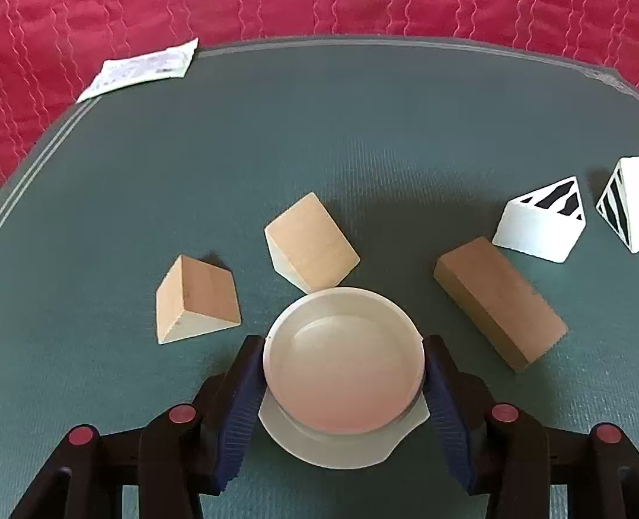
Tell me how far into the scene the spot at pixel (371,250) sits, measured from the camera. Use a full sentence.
The camera sees the spot at pixel (371,250) at a depth of 17.6 centimeters.
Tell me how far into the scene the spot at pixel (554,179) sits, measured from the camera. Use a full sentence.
The camera sees the spot at pixel (554,179) at a depth of 20.8 centimeters.
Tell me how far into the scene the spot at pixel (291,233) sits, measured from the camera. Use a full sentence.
The camera sees the spot at pixel (291,233) at a depth of 15.4 centimeters.
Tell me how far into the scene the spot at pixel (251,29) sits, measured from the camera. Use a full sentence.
The camera sees the spot at pixel (251,29) at a depth of 42.1 centimeters.
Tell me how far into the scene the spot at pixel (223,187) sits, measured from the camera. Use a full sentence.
The camera sees the spot at pixel (223,187) at a depth of 21.5 centimeters.
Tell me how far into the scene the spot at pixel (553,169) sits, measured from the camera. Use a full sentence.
The camera sees the spot at pixel (553,169) at a depth of 21.6 centimeters.
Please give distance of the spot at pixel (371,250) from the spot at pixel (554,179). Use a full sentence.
The distance of the spot at pixel (371,250) from the spot at pixel (554,179) is about 14.6 centimeters.
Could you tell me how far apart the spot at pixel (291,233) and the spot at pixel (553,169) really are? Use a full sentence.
From the spot at pixel (291,233) to the spot at pixel (553,169) it is 19.4 centimeters.
